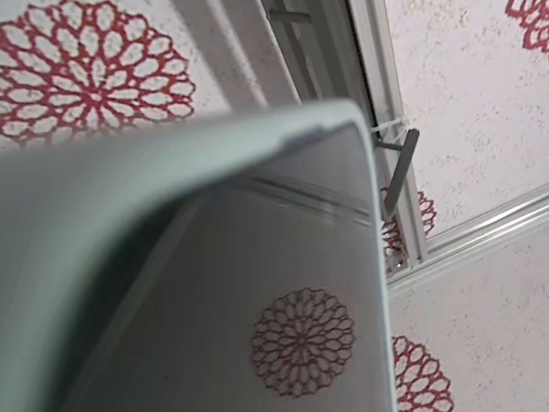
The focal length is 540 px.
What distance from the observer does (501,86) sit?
0.618m

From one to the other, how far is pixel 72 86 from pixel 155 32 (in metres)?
0.085

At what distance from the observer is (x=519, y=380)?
2.319ft

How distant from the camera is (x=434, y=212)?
2.580ft

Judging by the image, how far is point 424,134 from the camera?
649 mm

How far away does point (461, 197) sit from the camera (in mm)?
775

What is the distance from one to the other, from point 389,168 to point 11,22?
14.32 inches

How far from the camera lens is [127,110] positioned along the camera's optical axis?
1.770ft

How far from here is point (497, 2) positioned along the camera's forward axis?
1.730ft

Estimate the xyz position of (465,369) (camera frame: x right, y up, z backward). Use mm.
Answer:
(278, -225, -742)

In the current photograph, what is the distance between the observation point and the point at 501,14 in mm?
539

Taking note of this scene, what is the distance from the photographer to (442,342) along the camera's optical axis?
2.545ft

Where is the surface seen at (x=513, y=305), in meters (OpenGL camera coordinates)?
(0.360, -0.140, -0.765)

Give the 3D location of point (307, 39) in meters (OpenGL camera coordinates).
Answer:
(0.024, 0.099, -0.366)
